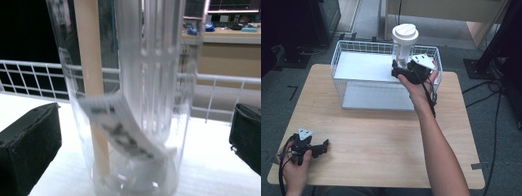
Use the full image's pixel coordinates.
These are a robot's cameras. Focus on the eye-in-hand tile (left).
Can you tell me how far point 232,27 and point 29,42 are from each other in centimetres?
150.0

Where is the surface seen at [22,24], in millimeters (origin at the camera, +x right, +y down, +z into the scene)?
(-687, -470, 1119)

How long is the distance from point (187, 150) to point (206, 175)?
0.028 metres

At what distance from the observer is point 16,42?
113.0 cm

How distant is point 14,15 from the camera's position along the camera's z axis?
3.535 ft

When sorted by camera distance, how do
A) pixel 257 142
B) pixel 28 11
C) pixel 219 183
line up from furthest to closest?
pixel 28 11 > pixel 219 183 > pixel 257 142

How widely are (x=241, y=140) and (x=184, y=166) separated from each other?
0.076m

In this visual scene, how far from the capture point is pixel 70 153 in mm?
164

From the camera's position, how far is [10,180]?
6.0 centimetres

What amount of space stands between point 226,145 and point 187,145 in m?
0.036

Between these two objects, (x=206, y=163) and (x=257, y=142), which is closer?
(x=257, y=142)

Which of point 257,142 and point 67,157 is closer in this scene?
point 257,142

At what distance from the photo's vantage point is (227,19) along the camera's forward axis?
158.1 centimetres

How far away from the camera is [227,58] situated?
137.2 cm

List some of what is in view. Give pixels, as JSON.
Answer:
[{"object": "clear bottle", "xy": [133, 101]}]

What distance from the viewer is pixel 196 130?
0.618 ft

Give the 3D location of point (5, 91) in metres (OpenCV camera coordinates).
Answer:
(-0.198, -0.010, 0.279)

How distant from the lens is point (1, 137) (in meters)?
0.060
